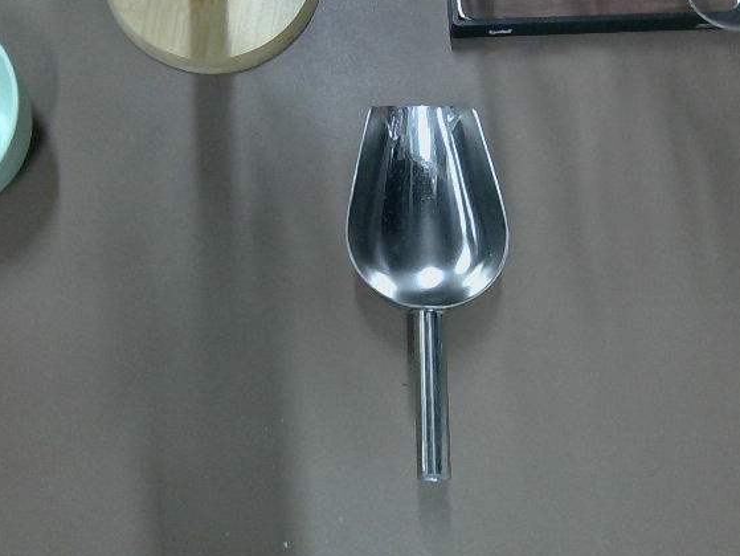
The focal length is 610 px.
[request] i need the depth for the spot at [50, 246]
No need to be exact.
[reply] 40 cm, roughly.
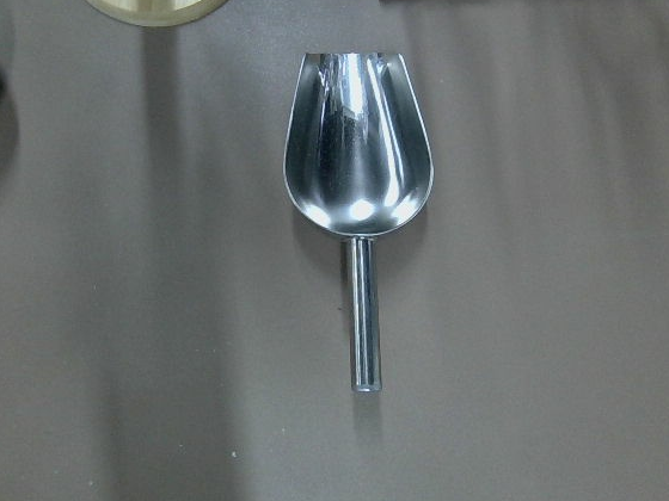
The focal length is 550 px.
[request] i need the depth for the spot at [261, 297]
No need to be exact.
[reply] 39 cm, roughly.
